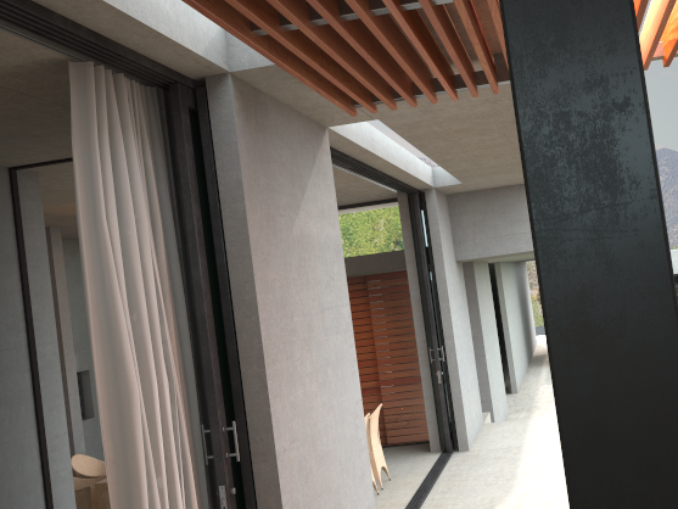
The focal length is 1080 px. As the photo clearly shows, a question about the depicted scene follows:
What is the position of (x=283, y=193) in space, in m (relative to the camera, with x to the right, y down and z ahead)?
(-0.31, -0.34, 5.99)

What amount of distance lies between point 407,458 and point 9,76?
923 cm

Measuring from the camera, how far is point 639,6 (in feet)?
13.4

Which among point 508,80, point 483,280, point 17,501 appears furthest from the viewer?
point 483,280

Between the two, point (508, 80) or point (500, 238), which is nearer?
point (508, 80)

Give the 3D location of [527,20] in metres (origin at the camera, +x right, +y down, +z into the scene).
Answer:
(0.18, -0.22, 1.01)

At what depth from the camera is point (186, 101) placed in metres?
5.23

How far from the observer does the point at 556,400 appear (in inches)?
39.5

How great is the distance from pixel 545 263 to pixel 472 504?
9465 millimetres

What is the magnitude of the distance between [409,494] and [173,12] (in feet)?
24.0

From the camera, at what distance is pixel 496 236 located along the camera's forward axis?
47.9 feet

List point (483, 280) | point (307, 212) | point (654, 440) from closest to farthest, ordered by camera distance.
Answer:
1. point (654, 440)
2. point (307, 212)
3. point (483, 280)

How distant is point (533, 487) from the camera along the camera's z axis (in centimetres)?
1051

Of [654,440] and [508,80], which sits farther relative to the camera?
[508,80]

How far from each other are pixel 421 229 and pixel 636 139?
12258 mm

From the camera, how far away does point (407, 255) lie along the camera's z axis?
1340 cm

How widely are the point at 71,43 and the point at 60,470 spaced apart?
4213 mm

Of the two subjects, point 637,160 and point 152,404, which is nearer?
point 637,160

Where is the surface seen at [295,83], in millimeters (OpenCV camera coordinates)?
(-234, -917, 5751)

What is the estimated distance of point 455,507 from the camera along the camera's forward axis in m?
10.1

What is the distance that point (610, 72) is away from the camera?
0.99m

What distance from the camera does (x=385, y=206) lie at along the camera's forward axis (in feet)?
50.7

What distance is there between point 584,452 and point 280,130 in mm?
5235
